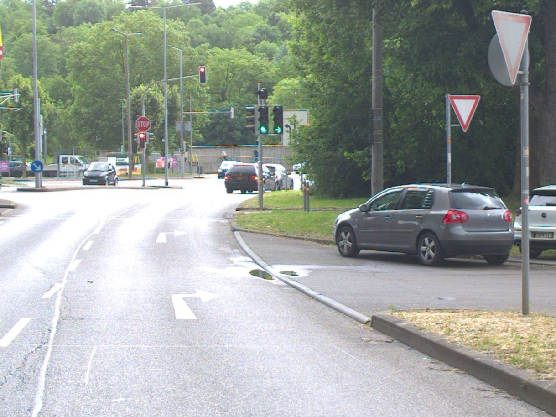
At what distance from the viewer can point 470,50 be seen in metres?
36.7

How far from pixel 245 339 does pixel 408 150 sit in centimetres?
4092

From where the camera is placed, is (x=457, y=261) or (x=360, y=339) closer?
(x=360, y=339)

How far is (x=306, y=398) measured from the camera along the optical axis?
38.3ft

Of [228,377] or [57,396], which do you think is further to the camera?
[228,377]

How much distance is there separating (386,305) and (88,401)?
893 cm

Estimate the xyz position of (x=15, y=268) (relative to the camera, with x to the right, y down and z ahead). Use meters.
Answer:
(-4.44, 1.01, 26.51)

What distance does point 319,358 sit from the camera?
14.6 m

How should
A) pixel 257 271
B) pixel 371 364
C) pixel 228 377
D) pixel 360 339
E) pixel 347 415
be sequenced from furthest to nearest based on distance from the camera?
1. pixel 257 271
2. pixel 360 339
3. pixel 371 364
4. pixel 228 377
5. pixel 347 415

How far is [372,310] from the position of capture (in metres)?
19.3

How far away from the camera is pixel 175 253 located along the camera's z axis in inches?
1224

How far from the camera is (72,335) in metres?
16.2

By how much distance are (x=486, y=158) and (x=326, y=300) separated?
120 ft

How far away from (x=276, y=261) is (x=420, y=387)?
1636cm

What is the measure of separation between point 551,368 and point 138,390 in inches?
127

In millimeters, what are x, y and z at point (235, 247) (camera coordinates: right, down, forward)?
(-907, 833, 33006)

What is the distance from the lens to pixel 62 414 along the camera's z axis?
429 inches

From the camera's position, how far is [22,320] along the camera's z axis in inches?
687

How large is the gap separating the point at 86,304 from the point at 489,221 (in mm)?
10155

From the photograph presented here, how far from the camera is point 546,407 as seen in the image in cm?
1091

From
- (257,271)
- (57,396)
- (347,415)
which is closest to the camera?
(347,415)

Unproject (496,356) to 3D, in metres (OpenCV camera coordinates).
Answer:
(1.86, 1.24, 13.24)

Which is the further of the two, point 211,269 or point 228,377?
point 211,269
